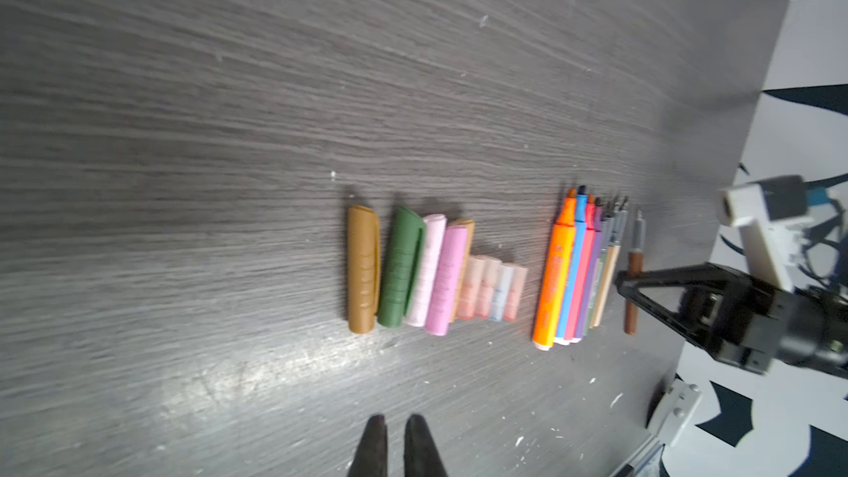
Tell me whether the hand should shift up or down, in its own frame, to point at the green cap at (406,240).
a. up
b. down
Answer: a
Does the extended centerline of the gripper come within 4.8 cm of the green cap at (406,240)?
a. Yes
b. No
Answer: a
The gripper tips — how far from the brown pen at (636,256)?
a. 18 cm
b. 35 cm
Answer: b
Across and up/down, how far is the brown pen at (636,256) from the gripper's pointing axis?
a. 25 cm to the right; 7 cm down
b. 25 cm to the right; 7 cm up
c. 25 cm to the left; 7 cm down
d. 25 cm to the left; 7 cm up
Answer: a
